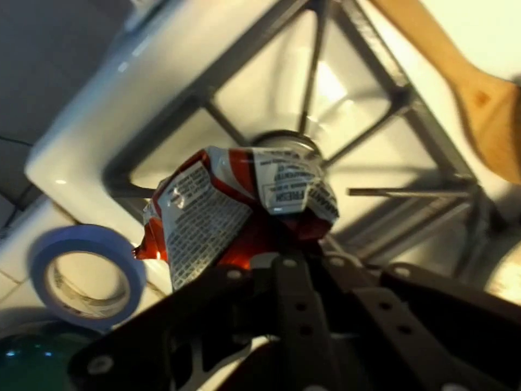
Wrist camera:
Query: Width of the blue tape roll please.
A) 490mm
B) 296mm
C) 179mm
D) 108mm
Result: D)
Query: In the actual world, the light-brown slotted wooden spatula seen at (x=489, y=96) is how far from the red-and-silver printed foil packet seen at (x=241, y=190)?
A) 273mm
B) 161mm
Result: A)
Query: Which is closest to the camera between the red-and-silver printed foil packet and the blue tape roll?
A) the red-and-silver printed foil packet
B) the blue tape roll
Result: A)
